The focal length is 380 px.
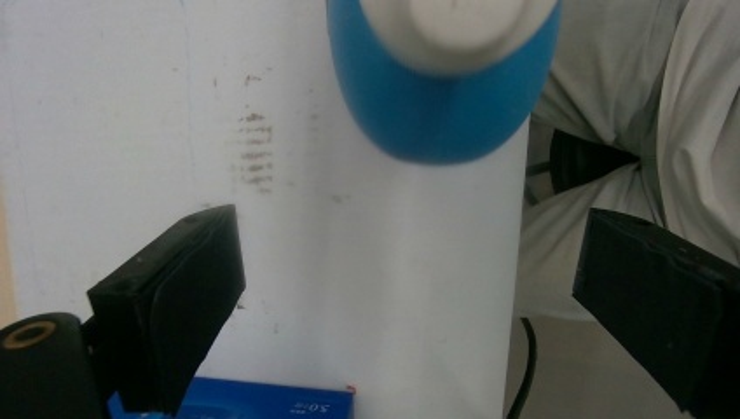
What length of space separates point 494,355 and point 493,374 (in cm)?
2.0

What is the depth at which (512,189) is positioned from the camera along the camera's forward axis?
0.329 metres

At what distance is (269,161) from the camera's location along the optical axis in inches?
13.52

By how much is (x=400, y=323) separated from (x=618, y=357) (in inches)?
37.77

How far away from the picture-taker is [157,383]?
65 mm

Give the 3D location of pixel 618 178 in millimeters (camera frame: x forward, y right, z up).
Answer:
(485, 320, 40)

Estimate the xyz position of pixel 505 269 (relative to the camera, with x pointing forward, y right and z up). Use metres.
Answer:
(0.340, 0.121, -0.054)

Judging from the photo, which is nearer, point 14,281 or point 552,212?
point 14,281

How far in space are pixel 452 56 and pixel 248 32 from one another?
328 millimetres

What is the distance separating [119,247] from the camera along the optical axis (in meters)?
0.371

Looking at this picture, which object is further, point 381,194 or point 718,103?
point 718,103

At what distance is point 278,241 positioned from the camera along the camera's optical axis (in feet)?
1.163

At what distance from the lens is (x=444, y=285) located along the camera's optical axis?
347 mm

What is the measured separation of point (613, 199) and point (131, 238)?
0.543m

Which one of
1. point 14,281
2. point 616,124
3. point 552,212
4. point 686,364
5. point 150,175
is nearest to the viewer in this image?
point 686,364

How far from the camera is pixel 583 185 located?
21.26 inches

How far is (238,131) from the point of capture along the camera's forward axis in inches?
13.46

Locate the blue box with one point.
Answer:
(262, 404)
